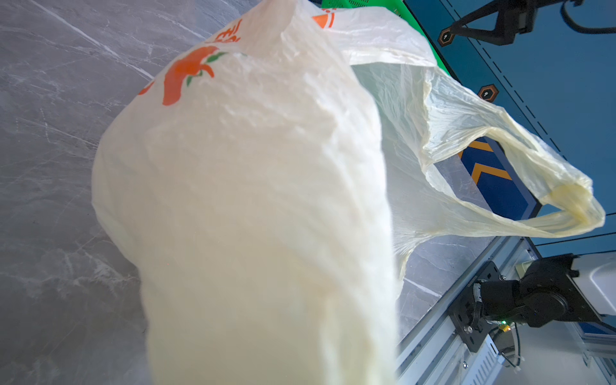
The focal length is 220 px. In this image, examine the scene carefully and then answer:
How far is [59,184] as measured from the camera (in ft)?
0.711

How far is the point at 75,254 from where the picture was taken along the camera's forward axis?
0.203m

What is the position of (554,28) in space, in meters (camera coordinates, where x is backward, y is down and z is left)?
(-0.478, -0.332, -0.562)

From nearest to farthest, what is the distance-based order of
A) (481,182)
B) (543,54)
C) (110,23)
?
(110,23)
(543,54)
(481,182)

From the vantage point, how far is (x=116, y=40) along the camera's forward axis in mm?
300

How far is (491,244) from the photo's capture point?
50.9cm

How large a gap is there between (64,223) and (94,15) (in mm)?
280

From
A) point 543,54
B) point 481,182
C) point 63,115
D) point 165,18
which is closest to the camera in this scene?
point 63,115

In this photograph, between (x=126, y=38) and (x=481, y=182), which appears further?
(x=481, y=182)

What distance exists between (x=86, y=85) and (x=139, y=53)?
83 millimetres

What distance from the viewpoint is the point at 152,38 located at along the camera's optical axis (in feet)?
1.066

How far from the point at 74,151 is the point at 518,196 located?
35.30 inches

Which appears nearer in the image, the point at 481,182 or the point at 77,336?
the point at 77,336

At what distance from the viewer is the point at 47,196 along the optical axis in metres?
0.209

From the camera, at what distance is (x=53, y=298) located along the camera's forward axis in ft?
0.613

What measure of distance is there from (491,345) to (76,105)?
71.0 centimetres

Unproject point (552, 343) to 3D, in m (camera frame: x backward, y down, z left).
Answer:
(-0.464, 0.310, -0.541)

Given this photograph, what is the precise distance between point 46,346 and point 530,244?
0.922m

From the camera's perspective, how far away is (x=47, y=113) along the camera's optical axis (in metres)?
0.234

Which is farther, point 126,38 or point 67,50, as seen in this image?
point 126,38

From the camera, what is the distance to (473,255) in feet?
1.516

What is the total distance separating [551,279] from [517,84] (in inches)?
18.41

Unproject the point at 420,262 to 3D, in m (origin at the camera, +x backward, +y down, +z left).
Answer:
(-0.389, 0.124, -0.215)
